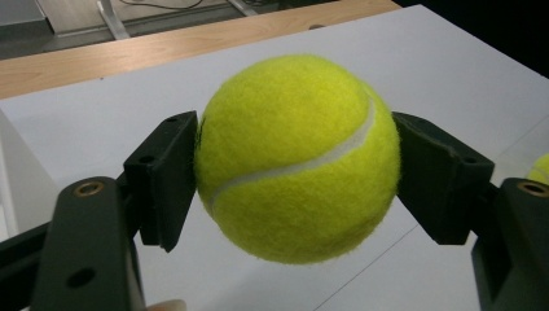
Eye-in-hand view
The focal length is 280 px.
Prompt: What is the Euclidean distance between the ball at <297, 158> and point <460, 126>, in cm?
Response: 36.5 cm

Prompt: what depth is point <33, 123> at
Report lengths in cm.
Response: 25.1 cm

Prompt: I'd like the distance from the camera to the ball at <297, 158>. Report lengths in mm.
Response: 60 mm

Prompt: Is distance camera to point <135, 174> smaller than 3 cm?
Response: No

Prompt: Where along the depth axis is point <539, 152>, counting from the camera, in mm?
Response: 339 mm

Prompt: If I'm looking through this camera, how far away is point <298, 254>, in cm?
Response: 7.1 cm

